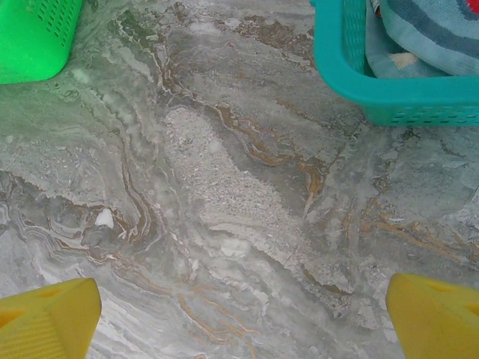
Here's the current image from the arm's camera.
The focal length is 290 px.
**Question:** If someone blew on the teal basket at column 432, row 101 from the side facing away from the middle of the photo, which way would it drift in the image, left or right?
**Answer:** left

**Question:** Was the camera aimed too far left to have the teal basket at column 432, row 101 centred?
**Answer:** yes

